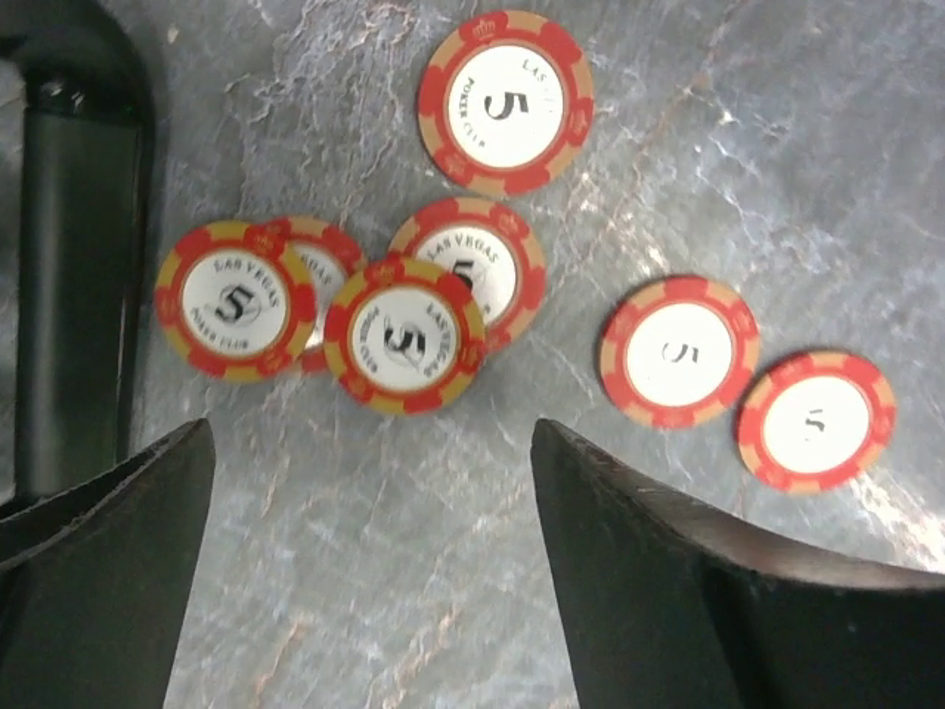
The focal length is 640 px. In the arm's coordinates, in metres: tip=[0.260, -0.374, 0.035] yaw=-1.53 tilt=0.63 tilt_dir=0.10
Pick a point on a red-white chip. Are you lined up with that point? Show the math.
Red-white chip: pixel (815, 424)
Where the gripper would land if lowered straight down: (375, 413)
Offset right in the picture ≈ 0.114 m
Offset up in the picture ≈ -0.004 m
Picture right, in the arm's axes = (cos(yaw), sin(yaw)) = (cos(-1.53), sin(-1.53)) = (0.041, -0.999)
Picture up, in the arm's axes = (-sin(yaw), cos(yaw)) = (0.999, 0.041)
Move = offset right * picture right + offset up * picture up = 0.114 * (0.041, -0.999) + (-0.004) * (0.999, 0.041) = (0.001, -0.114) m
Target = tip + move = (0.260, -0.374) + (0.001, -0.114) = (0.261, -0.488) m
Distance to move = sqrt(0.001^2 + (-0.114)^2) = 0.114 m
Lined up (within 0.02 m)? 0.114 >= 0.02, so no
